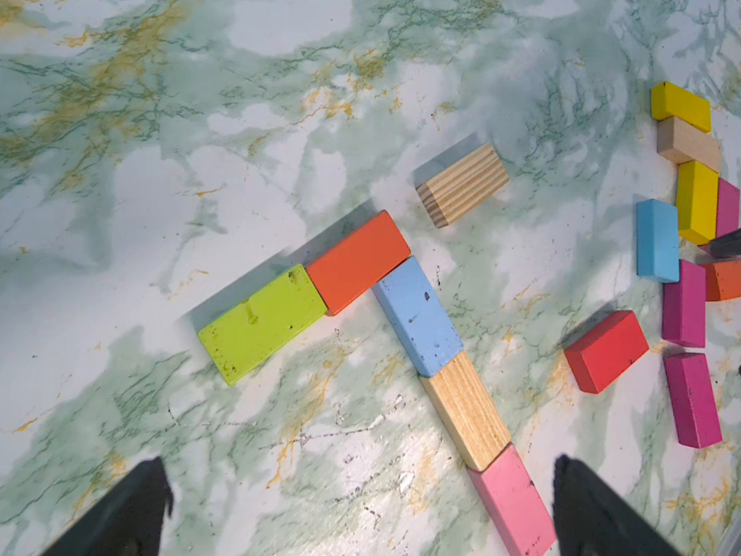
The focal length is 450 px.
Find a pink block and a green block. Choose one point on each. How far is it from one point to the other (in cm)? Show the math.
Pink block: pixel (505, 487), depth ≈ 26.1 cm
Green block: pixel (257, 326), depth ≈ 22.4 cm
Gap in the image plane ≈ 16.6 cm
Depth gap = 26.1 - 22.4 = 3.7 cm
Straight-line distance = sqrt(gap in the image plane^2 + depth gap^2) = sqrt(16.6^2 + 3.7^2) = 17.0 cm
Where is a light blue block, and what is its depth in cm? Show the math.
Pixel: (407, 295)
Edges: (392, 271), (445, 365)
Size in pixels = sqrt((445 - 392)^2 + (365 - 271)^2) = 108 px
Actual size ≈ 6.0 cm
Distance = focal length * actual size / size in pixels = 450 * 6.0 / 108 = 25.0 cm
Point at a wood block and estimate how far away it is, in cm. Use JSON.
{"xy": [452, 193], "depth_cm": 28.4}
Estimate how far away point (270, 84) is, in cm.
26.5
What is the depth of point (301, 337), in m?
0.246
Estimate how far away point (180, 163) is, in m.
0.238
